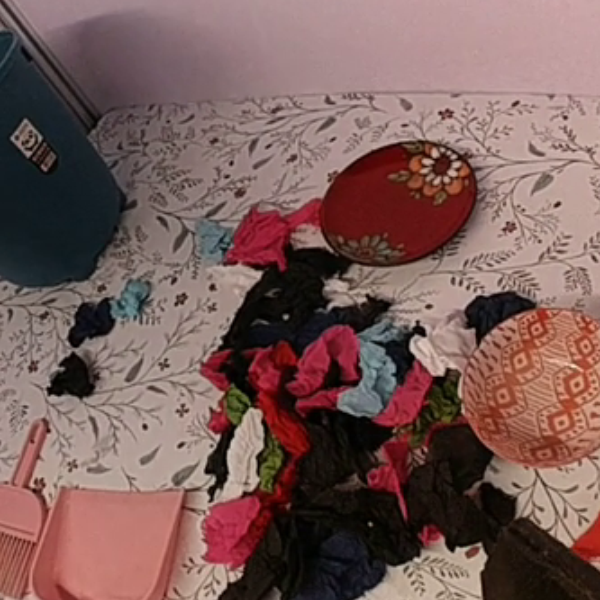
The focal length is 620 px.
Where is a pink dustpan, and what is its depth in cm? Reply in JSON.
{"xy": [105, 555], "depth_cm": 49.7}
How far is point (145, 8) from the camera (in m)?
0.783
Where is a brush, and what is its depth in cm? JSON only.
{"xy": [6, 518], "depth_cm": 57.3}
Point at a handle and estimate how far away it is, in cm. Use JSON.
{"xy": [36, 433], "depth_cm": 63.2}
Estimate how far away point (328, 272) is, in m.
0.574
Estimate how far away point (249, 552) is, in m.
0.436
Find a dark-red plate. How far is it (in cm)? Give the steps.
Pixel: (402, 199)
Endpoints: (328, 239), (471, 167)
Span in the image = sqrt((471 - 328)^2 + (239 - 167)^2) = 160 px
Physical span: about 15.7 cm
Depth = focal length * physical span / span in the image = 620 * 15.7 / 160 = 60.8 cm
